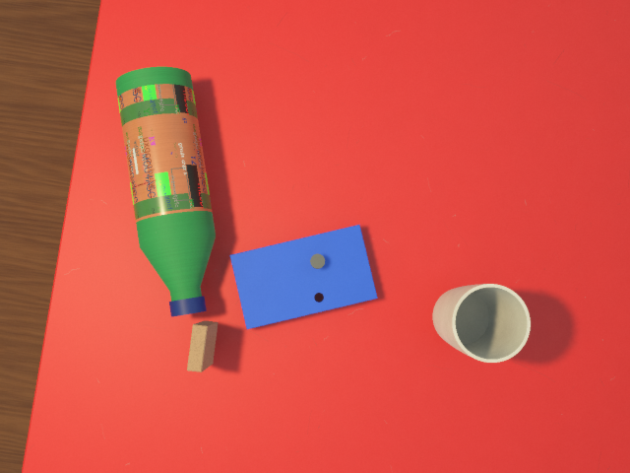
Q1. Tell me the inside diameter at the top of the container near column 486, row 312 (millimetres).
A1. 54 millimeters

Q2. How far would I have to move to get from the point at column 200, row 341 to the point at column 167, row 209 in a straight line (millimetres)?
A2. 111 millimeters

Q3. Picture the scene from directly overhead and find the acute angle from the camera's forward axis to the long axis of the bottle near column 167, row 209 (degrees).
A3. 10°

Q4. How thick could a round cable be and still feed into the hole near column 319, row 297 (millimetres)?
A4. 9 millimeters

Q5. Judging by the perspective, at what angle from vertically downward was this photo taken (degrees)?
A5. 4°

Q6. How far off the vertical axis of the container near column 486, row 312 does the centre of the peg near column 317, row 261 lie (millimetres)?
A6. 140 millimeters

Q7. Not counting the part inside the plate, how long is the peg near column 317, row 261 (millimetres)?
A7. 11 millimeters

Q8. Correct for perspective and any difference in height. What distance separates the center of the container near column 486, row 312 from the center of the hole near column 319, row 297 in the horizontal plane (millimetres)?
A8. 131 millimeters

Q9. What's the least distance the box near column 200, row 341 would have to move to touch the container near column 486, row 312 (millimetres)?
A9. 191 millimeters

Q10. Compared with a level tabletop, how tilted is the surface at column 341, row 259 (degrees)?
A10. 0°

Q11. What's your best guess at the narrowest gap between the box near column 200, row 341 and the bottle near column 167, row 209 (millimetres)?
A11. 9 millimeters

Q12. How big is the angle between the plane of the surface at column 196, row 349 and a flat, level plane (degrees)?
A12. 1°

